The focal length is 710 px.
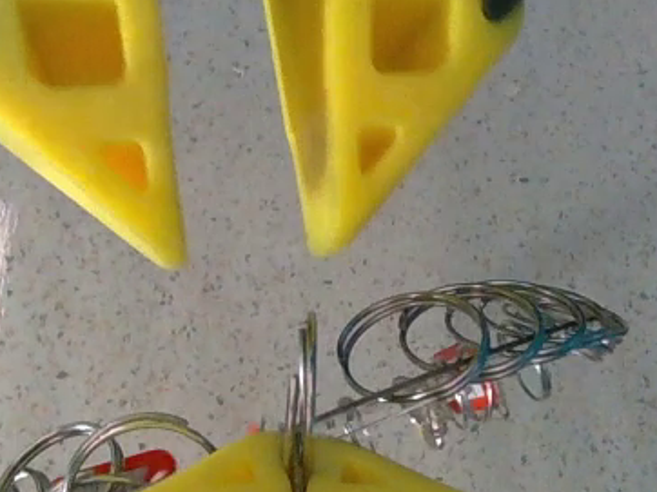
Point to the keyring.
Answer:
(470, 340)

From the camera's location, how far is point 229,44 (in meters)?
0.393

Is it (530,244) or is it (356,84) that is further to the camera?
(530,244)

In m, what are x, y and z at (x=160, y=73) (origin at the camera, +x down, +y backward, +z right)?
(-0.020, -0.079, -0.019)

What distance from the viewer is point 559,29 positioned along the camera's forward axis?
432mm

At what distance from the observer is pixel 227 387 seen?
0.329 m

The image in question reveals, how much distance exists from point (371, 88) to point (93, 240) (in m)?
0.284

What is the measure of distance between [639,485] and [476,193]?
160 mm

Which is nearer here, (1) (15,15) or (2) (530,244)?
(1) (15,15)

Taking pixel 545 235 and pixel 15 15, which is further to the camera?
pixel 545 235

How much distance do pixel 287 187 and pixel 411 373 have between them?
0.111 m

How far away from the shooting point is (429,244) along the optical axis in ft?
1.213

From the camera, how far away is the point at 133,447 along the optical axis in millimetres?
314

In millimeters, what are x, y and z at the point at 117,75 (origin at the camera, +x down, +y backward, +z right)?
(-21, -84, -26)

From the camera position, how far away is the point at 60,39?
0.079 metres

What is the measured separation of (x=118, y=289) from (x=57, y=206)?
0.178 ft

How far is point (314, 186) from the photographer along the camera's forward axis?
0.096m

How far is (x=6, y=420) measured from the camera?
309mm
